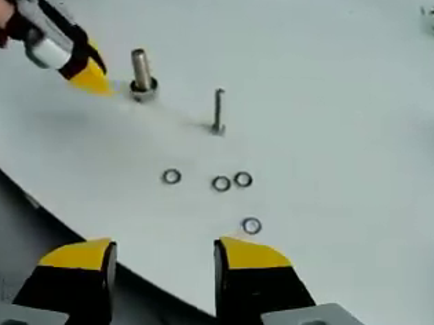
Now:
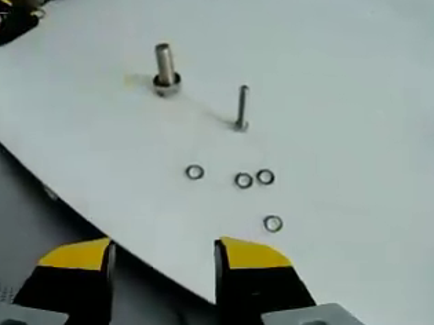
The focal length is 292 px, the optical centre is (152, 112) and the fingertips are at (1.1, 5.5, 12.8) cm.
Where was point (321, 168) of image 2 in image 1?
[300, 169]
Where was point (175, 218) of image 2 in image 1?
[154, 223]
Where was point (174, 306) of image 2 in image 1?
[158, 313]
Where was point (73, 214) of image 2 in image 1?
[55, 221]
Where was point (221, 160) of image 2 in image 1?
[198, 164]
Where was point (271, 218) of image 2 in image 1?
[250, 220]
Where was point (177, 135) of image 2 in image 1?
[154, 140]
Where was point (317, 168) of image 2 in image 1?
[296, 169]
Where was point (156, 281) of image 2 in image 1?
[139, 288]
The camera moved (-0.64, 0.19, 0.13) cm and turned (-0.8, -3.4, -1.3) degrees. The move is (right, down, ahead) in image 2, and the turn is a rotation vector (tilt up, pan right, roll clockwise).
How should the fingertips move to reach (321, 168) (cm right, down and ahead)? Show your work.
In image 1: (300, 169)
Lens distortion: too large to triangulate
Depth ≈ 26.6 cm
Right of the camera ≈ 17.7 cm
Down from the camera ≈ 6.0 cm
From the fingertips = (right, down, depth) − fingertips = (17.7, 6.0, 26.6) − (1.1, 5.5, 12.8) = (16.6, 0.5, 13.8) cm
Would closing now pinch that exact spot? no
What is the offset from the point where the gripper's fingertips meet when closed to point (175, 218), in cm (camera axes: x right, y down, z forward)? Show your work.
In image 1: (154, 223)
Lens distortion: small
Corrected for the turn = (154, 223) rotated by (0.8, 3.4, 1.3) degrees = (169, 219)
Shift in x = 169 − 175 = -6 px, too small to triangulate
Depth ≈ 26.1 cm
Right of the camera ≈ 2.1 cm
Down from the camera ≈ 10.0 cm
From the fingertips = (right, down, depth) − fingertips = (2.1, 10.0, 26.1) − (1.1, 5.5, 12.8) = (1.0, 4.5, 13.3) cm
Would closing now pinch that exact spot? no
